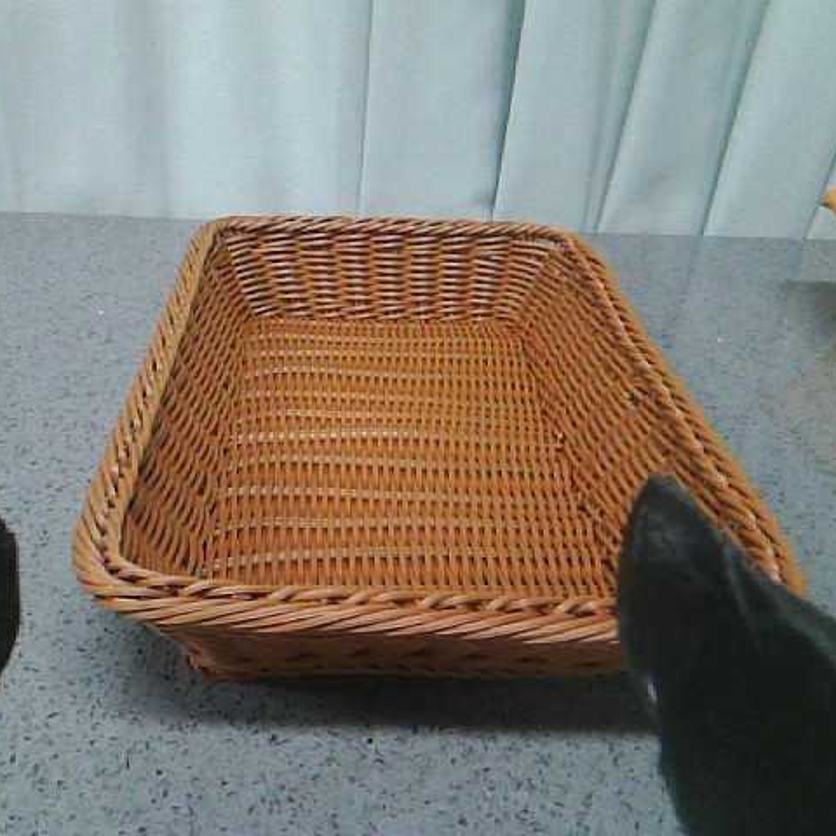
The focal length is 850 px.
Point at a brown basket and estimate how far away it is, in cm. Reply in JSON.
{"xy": [377, 636], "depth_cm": 25.7}
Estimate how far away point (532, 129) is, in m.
0.685
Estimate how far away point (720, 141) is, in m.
0.721
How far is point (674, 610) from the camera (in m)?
0.091
